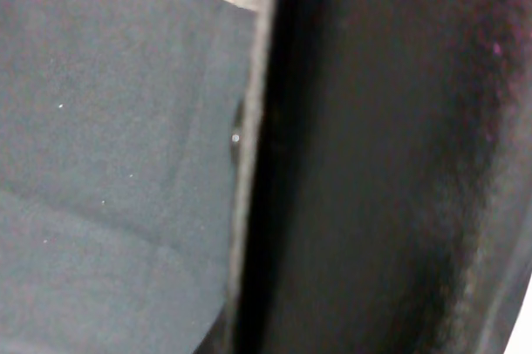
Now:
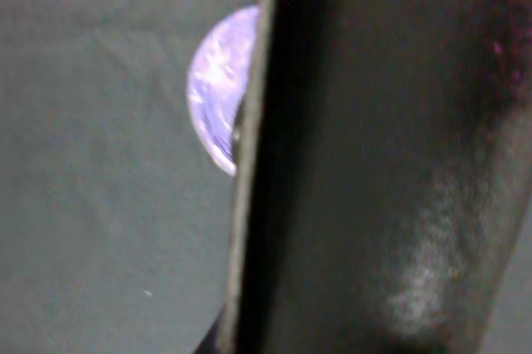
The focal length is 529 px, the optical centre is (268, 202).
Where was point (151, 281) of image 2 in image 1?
[70, 97]
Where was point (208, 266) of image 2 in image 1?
[140, 95]
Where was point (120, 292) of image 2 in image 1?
[31, 101]
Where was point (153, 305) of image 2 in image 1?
[69, 125]
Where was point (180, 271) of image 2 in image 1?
[106, 94]
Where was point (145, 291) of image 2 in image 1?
[61, 107]
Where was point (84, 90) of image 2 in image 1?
out of view
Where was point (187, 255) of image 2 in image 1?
[117, 76]
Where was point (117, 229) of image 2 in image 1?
[38, 26]
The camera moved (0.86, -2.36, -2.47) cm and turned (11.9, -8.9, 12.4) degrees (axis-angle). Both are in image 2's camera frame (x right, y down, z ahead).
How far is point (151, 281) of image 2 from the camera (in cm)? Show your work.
Match in image 1: (70, 97)
Lens distortion: small
Corrected for the turn = (70, 97) rotated by (-11.9, 8.9, -12.4) degrees = (155, 243)
Disparity in y = 243 - 281 = -38 px
Pixels from centre = 243 - 202 = 41 px
Depth = (focal length × move down - pixels from centre × move ahead) / disparity = (529 × (-2.36) - 41 × (-2.47)) / (-38) = (-1248.44 - (-101.27)) / (-38) = -1147.17 / (-38) = 30.2 cm
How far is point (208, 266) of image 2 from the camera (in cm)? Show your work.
Match in image 1: (140, 95)
Lens distortion: small
Corrected for the turn = (140, 95) rotated by (-11.9, 8.9, -12.4) degrees = (218, 227)
Disparity in y = 227 - 266 = -39 px
Pixels from centre = 227 - 202 = 25 px
Depth = (focal length × move down - pixels from centre × move ahead) / disparity = (529 × (-2.36) - 25 × (-2.47)) / (-39) = (-1248.44 - (-61.75)) / (-39) = -1186.69 / (-39) = 30.4 cm
